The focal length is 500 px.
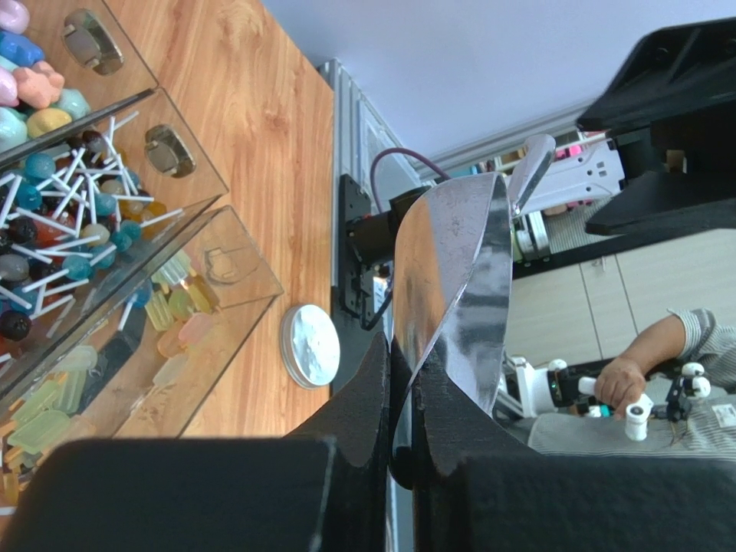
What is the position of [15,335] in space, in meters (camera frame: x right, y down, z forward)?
(-0.178, 0.030, 0.264)

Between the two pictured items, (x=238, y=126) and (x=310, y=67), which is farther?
(x=310, y=67)

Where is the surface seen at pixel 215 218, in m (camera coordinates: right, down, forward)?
(-0.107, -0.041, 0.363)

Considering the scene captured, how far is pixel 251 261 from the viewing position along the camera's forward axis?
379mm

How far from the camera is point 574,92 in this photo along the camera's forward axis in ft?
2.828

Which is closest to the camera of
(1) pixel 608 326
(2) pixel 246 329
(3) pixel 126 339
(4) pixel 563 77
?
(3) pixel 126 339

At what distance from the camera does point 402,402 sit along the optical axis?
0.091 meters

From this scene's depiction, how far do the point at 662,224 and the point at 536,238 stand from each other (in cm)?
428.2

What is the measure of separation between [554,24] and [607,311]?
146.48 inches

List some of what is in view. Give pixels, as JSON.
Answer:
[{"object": "metal scoop", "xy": [466, 277]}]

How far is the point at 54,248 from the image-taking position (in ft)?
0.952

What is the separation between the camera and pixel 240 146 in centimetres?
50.8

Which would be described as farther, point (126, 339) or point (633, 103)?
point (126, 339)

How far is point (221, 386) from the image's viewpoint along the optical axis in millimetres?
405

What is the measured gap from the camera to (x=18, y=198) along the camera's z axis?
283 millimetres

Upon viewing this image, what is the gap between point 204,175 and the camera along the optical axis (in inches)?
14.23

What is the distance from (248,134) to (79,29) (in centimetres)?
21.3

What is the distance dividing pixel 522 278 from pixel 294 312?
4.223 m
